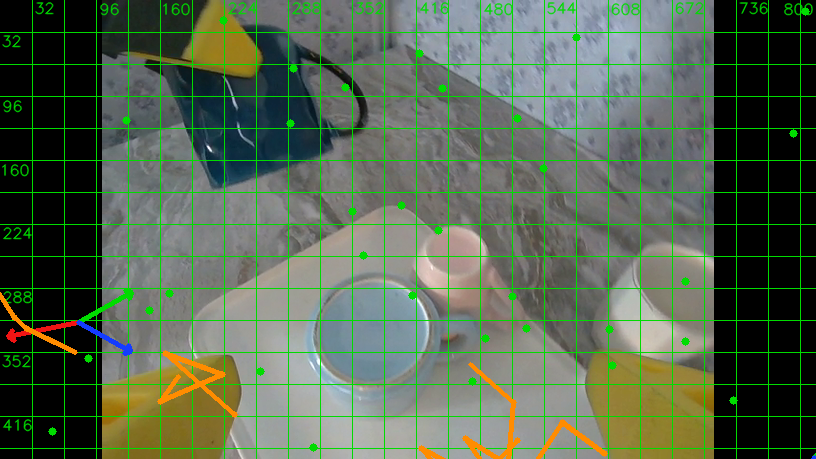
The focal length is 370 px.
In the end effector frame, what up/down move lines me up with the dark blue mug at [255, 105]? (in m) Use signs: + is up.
+0.045

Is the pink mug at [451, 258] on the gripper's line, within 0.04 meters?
No

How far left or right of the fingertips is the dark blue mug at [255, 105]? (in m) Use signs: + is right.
-0.092

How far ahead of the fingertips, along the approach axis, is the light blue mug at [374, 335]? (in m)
0.149

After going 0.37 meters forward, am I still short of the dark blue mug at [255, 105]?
No

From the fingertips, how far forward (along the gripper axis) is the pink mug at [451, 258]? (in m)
0.195

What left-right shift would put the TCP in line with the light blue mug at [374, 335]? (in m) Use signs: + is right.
-0.026

